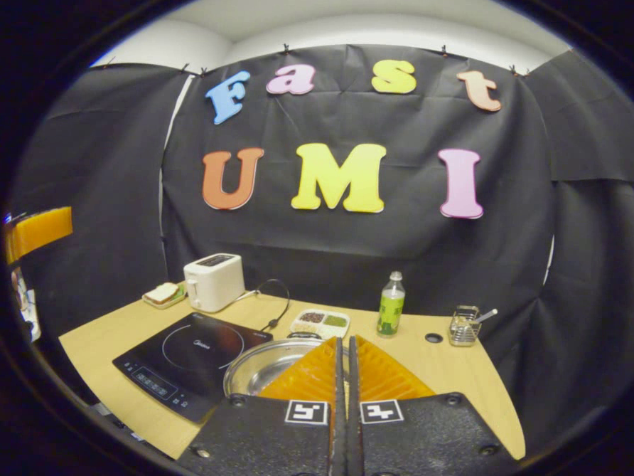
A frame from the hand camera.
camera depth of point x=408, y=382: 3.1 inches
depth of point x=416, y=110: 28.5 inches
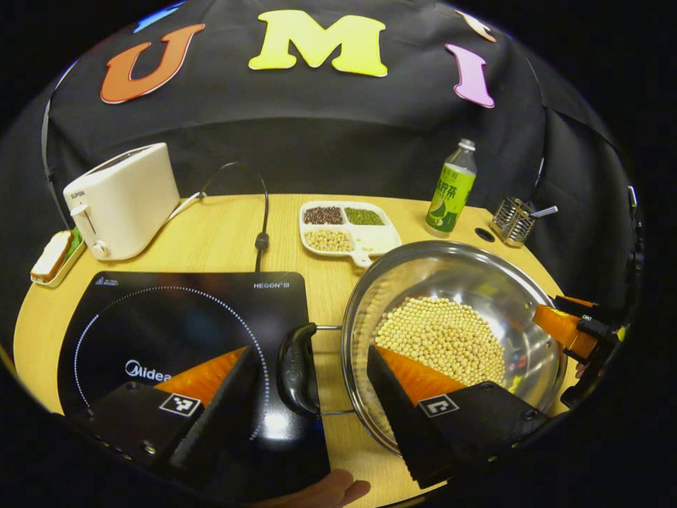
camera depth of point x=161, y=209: 10.0 inches
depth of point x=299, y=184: 20.9 inches
